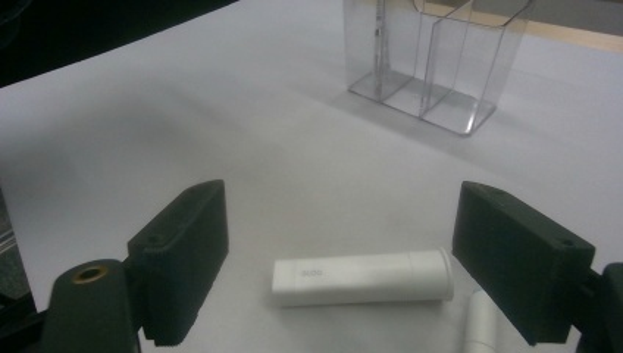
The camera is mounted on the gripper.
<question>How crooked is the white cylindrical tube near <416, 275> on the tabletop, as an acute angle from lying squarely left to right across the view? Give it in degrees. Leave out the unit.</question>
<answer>0</answer>
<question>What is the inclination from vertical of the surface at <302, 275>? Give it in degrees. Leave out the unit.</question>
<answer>87</answer>
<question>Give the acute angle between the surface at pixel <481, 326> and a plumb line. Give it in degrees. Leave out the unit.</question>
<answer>86</answer>
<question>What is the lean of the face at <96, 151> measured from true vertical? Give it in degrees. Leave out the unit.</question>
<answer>90</answer>
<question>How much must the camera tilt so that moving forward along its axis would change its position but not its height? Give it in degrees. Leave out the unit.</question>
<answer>45</answer>
